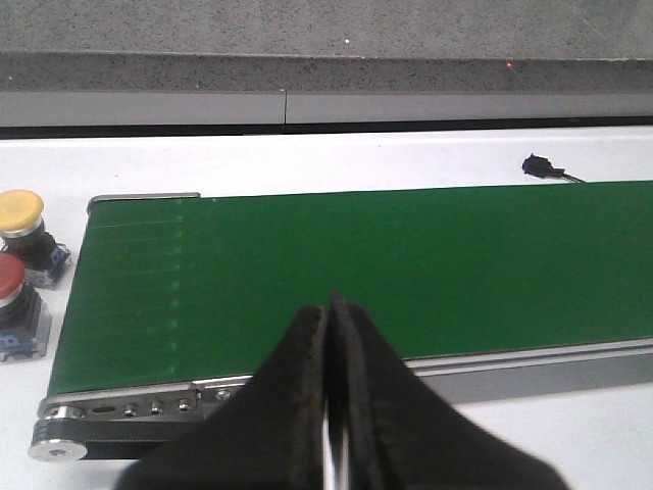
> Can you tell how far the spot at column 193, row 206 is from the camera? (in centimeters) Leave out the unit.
37.3
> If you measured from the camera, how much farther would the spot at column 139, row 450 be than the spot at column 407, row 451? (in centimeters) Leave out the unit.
21.5
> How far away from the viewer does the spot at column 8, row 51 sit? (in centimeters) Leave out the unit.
44.7
